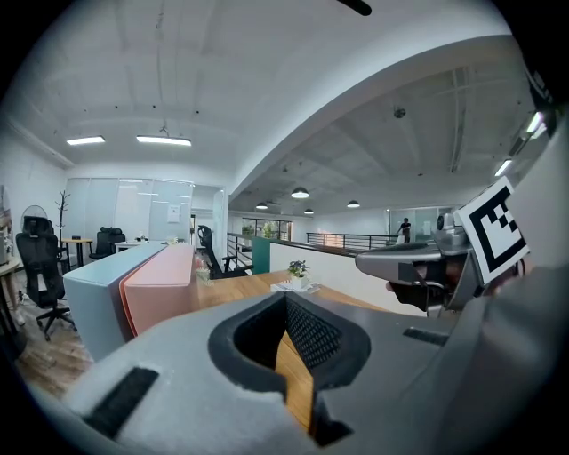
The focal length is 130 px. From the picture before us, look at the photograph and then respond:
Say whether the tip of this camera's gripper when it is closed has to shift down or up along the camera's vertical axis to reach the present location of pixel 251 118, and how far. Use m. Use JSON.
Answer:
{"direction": "up", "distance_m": 2.494}

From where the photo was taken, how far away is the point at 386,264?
0.343ft

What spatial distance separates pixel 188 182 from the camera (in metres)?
3.214

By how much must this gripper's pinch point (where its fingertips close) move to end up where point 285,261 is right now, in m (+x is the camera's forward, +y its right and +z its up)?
(1.080, 0.014, -0.271)

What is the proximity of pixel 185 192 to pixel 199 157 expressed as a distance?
1122mm

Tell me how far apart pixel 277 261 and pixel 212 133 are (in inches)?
143.36

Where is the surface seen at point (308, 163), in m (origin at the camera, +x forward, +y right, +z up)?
(4.171, 0.847, 2.098)

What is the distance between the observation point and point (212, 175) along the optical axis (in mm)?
3535

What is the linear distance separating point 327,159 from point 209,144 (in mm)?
3637

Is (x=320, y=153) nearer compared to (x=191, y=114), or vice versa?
(x=191, y=114)

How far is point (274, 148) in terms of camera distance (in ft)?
5.277

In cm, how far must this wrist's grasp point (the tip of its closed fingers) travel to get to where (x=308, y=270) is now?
88.9

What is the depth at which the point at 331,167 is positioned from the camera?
4.374 m

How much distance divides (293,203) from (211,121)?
16.048 feet

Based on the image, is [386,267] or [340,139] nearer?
[386,267]

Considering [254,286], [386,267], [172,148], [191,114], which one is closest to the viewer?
[386,267]

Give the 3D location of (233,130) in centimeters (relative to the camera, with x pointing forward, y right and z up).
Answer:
(283.2, -125.7, 241.6)

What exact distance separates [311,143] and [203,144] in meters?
3.104

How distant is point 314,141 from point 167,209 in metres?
4.305

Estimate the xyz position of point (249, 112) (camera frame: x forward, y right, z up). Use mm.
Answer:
(2345, -738, 2471)

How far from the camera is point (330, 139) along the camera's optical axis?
3.074m

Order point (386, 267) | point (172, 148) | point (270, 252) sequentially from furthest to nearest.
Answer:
point (172, 148)
point (270, 252)
point (386, 267)

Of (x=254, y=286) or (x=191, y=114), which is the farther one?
(x=191, y=114)

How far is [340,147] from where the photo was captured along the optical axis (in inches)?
129.58

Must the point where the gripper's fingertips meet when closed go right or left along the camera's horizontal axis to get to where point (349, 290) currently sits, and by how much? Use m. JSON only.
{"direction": "right", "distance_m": 0.360}

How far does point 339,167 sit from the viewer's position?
14.255 feet

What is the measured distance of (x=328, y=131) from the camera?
2787 millimetres
